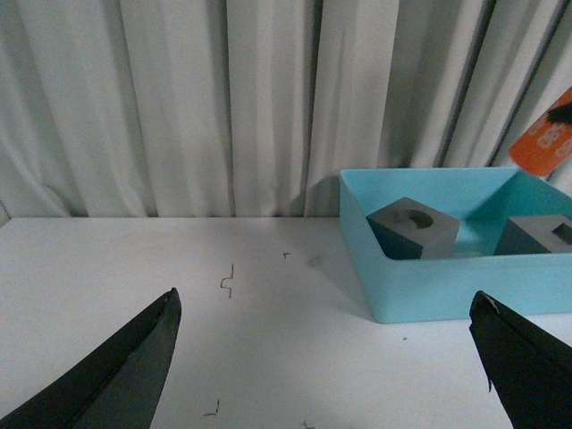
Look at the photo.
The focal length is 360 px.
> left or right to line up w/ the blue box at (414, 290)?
Right
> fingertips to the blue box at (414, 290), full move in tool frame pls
13.3 cm right / 19.5 cm down / 22.4 cm forward
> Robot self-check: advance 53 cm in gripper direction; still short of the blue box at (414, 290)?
No
